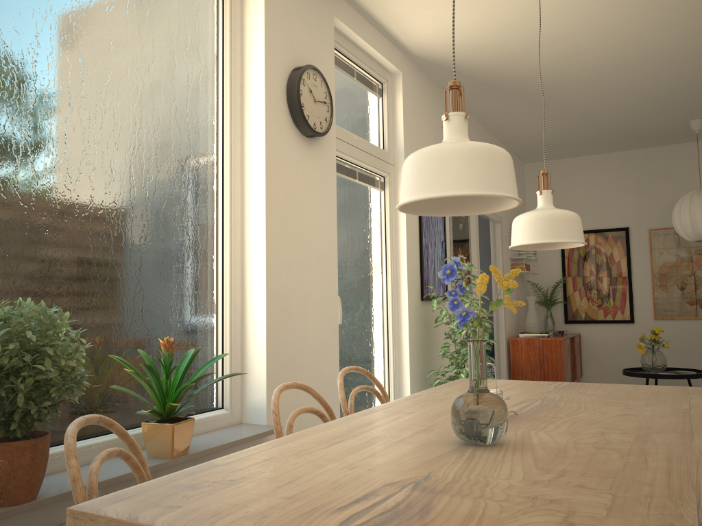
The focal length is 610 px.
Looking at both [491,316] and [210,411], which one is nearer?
[210,411]

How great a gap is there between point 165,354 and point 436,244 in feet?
9.58

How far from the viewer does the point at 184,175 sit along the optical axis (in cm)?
262

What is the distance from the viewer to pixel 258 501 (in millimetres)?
891

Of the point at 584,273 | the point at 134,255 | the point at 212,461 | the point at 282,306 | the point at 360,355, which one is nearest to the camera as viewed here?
the point at 212,461

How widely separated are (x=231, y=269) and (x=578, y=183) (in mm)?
5868

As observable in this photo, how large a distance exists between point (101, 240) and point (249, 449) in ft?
4.27

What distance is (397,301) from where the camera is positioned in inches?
169

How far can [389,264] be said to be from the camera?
167 inches

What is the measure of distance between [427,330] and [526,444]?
3311 mm

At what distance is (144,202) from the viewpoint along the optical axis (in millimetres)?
2416

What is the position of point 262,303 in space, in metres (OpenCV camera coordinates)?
(-0.41, 0.21, 2.80)

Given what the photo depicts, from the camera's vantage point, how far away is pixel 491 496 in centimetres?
89

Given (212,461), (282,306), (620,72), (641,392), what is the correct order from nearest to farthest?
(212,461)
(641,392)
(282,306)
(620,72)

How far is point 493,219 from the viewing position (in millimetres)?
6358

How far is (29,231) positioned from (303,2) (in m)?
1.96

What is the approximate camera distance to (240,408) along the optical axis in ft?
9.20

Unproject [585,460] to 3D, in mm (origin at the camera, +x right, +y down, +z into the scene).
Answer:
(422, 364, 1093)

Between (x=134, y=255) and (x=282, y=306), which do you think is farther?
(x=282, y=306)

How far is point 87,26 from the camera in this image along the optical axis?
87.5 inches

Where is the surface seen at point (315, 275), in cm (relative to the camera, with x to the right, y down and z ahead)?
(-19, 9, 318)

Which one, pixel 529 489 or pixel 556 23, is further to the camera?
pixel 556 23

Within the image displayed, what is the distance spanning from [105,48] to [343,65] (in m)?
1.83
